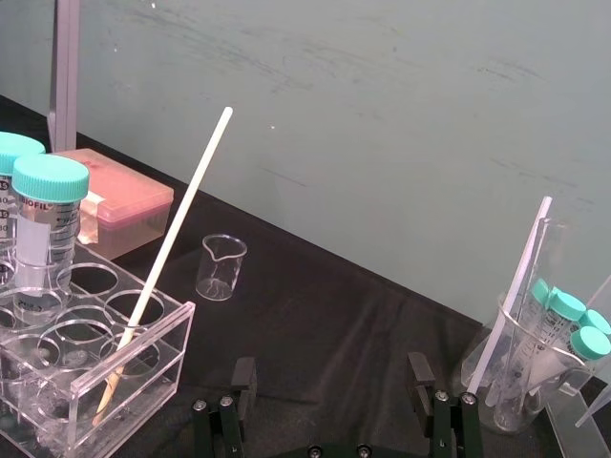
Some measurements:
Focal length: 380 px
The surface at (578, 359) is 10 cm above the table.
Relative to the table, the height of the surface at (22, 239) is 9 cm.
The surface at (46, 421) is 2 cm above the table.
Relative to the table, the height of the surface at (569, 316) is 12 cm.
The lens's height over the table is 23 cm.
